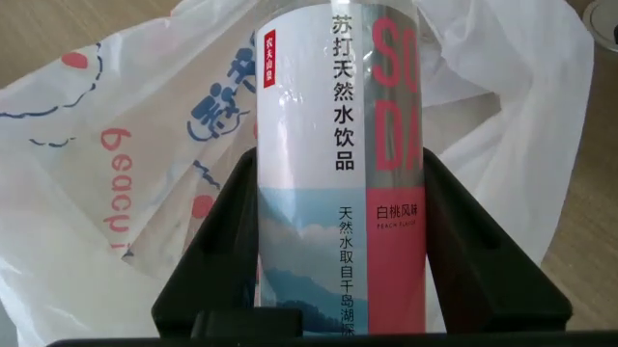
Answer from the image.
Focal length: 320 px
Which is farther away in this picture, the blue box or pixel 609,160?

I can't answer that: there isn't a blue box in the photo.

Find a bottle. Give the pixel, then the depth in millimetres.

337,165, 81 mm

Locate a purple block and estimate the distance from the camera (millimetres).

I can't find the purple block in this picture.

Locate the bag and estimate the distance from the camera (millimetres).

115,165, 197 mm

